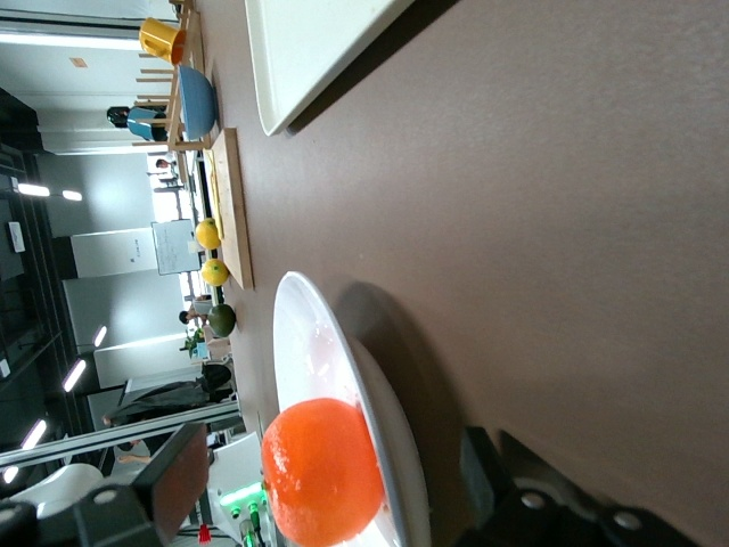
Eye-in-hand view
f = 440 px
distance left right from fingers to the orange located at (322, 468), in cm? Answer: 1.0cm to the left
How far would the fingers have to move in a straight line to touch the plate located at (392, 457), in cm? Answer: 2.3cm
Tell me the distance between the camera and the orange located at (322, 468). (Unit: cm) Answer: 20.5cm
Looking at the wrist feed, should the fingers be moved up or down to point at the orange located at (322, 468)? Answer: Down
